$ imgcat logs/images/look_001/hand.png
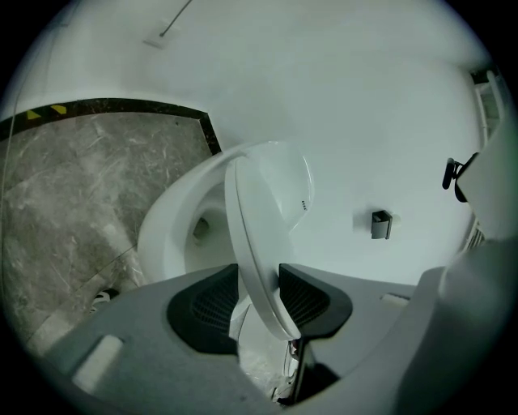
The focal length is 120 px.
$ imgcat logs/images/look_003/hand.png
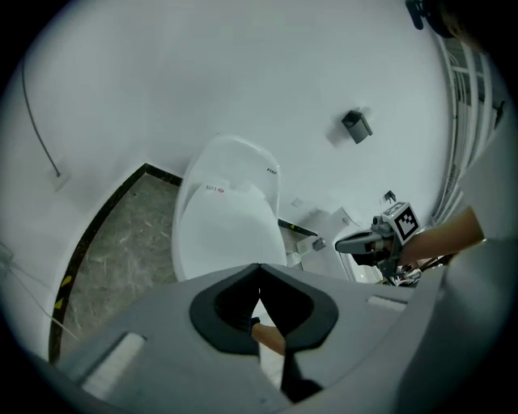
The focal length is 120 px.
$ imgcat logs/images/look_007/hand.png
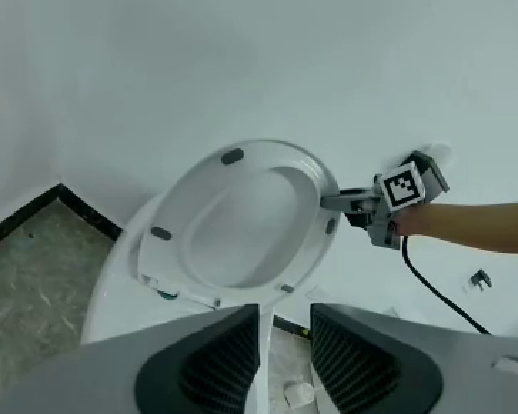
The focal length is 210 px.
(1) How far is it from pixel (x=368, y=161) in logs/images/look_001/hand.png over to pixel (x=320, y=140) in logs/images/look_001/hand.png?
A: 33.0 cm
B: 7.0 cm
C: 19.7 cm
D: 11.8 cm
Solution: A
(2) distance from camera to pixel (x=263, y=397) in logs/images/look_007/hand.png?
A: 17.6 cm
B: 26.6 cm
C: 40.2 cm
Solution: C
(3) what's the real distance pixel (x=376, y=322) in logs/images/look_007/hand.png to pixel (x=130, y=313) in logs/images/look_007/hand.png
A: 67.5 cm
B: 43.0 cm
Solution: B
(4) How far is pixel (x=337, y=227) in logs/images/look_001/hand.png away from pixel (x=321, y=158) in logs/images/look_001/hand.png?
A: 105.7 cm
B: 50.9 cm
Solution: B
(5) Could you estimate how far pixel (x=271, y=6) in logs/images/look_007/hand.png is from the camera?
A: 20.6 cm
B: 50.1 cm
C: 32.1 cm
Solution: B
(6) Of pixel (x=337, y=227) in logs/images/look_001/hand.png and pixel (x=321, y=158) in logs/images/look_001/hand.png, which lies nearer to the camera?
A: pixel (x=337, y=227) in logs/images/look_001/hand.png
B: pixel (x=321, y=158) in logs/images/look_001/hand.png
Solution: B
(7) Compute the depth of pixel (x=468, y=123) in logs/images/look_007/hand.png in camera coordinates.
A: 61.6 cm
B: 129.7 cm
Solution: A
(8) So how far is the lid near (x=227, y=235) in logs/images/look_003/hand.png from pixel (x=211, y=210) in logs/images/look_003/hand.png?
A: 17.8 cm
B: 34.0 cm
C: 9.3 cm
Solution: C
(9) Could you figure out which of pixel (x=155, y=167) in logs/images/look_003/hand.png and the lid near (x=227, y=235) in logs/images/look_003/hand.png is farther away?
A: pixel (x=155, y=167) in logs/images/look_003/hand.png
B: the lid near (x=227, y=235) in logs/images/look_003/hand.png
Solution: A
